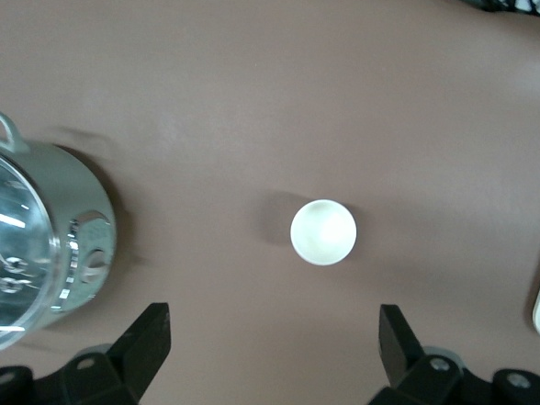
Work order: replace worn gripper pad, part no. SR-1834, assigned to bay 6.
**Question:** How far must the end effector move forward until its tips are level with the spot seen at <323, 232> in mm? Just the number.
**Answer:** 277

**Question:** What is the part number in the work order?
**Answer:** SR-1834

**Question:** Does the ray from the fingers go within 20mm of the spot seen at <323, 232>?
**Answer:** No

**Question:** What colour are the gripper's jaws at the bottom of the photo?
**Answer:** The gripper's jaws are black.

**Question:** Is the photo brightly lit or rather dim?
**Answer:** The photo is rather dim, with soft shadows on the surface.

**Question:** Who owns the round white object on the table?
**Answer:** Can't tell from the photo.

